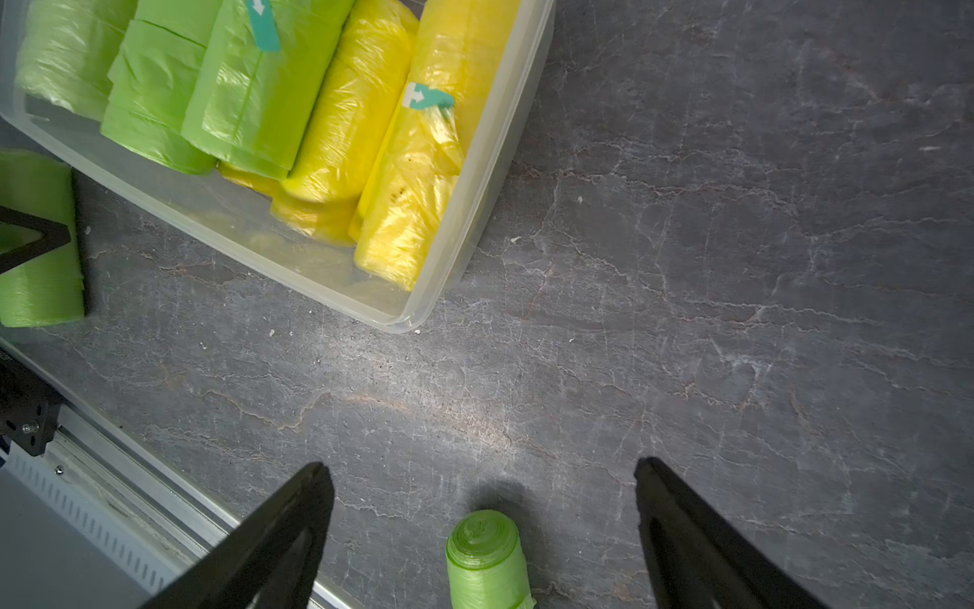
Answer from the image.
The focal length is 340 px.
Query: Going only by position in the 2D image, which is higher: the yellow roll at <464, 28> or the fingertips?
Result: the yellow roll at <464, 28>
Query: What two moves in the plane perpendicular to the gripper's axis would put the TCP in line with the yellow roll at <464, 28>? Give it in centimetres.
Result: 0.8 cm left and 11.7 cm up
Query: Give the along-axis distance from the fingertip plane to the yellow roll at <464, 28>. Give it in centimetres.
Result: 10.9 cm
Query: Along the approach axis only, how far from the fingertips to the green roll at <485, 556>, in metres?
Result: 0.056 m
